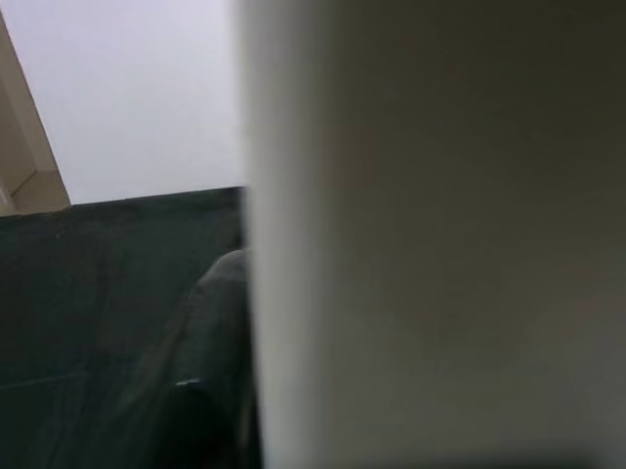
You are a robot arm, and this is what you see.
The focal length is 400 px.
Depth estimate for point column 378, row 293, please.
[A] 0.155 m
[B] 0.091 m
[B] 0.091 m
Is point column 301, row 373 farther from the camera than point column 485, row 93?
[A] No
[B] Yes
[B] Yes
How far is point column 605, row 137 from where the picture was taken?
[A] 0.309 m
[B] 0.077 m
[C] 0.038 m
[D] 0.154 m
[B] 0.077 m
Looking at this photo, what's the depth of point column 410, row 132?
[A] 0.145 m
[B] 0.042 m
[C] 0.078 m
[C] 0.078 m
